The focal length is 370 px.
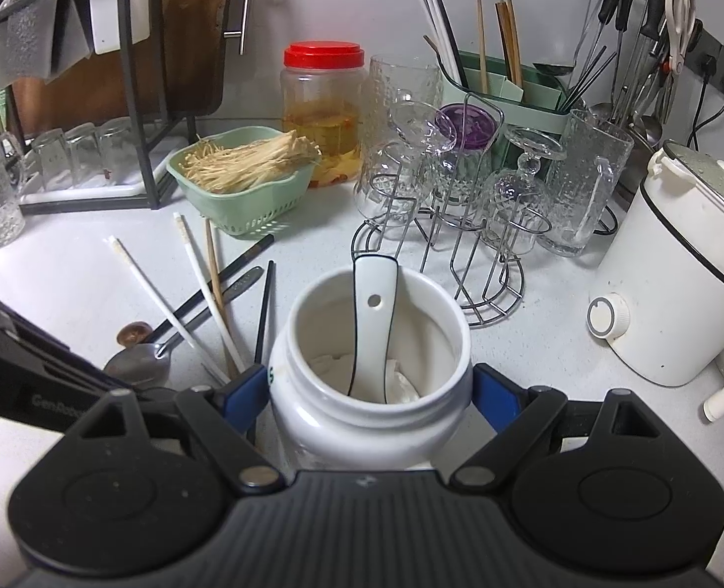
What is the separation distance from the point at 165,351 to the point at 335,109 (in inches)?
11.64

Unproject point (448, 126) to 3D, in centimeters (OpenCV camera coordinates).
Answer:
(7.0, -13.6, 27.1)

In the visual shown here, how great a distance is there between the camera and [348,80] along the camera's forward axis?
0.346 meters

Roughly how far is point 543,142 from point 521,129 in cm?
2.3

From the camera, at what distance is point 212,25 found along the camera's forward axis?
31.0cm

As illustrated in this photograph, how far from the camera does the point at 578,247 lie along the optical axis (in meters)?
0.348

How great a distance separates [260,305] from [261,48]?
1.125 feet

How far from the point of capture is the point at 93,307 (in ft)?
0.870

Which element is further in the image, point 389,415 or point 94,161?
point 94,161

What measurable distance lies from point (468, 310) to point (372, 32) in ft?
1.161

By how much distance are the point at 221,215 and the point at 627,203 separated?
578mm

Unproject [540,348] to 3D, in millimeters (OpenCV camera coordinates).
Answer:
(150, 47, 282)

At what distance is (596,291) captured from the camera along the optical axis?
0.308 metres

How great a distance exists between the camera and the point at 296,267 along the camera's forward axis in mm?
324

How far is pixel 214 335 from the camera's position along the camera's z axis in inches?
10.40

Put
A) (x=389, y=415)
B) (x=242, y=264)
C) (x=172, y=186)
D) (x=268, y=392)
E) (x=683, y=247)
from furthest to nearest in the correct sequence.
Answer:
(x=172, y=186) → (x=242, y=264) → (x=683, y=247) → (x=268, y=392) → (x=389, y=415)

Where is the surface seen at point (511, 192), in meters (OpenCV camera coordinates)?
(0.132, -0.089, 0.298)

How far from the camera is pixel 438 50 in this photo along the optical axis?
0.318m

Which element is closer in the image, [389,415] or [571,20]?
[389,415]

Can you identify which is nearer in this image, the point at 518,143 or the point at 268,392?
the point at 268,392

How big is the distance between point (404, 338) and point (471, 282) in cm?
19.2

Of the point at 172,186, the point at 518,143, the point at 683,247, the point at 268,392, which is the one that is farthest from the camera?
the point at 172,186

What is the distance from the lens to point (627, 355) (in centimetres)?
26.3
